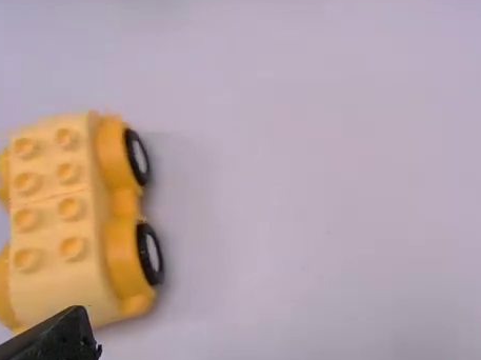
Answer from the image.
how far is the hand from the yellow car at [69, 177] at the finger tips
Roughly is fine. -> 11 cm
